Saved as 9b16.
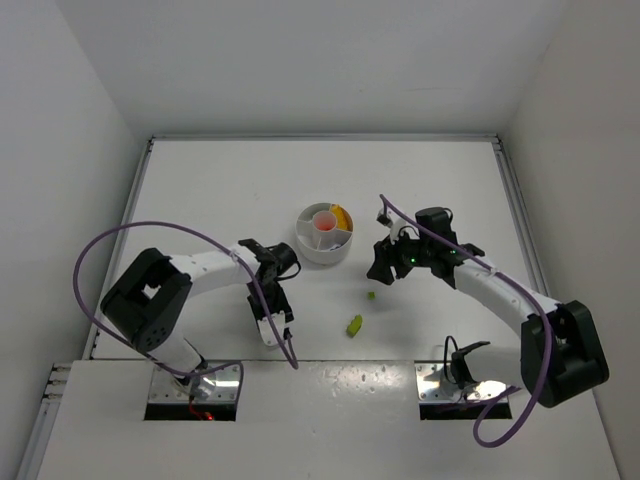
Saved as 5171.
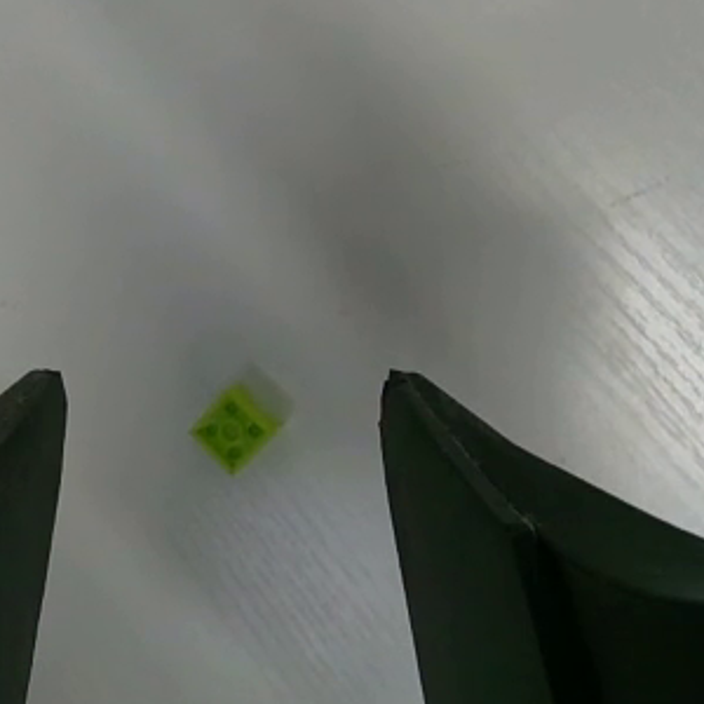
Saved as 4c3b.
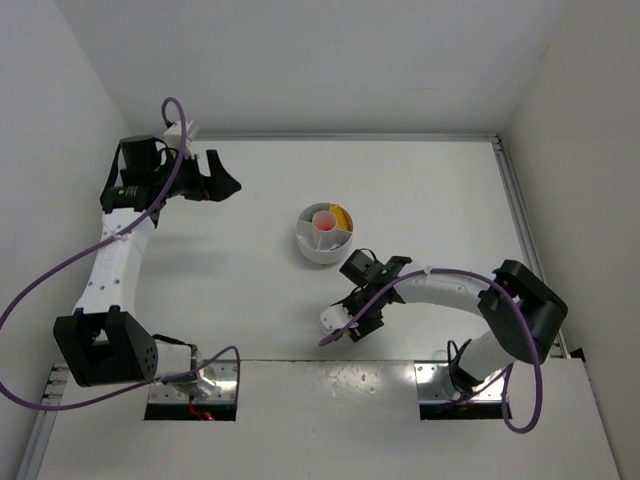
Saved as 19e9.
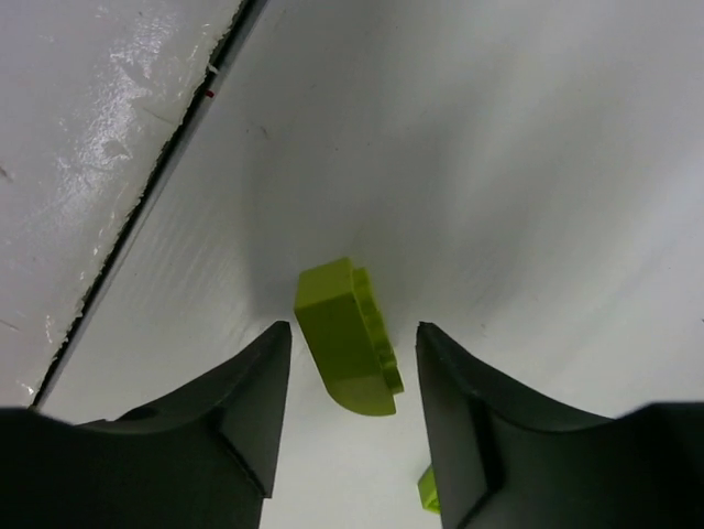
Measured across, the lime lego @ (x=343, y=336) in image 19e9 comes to 2.5 centimeters.
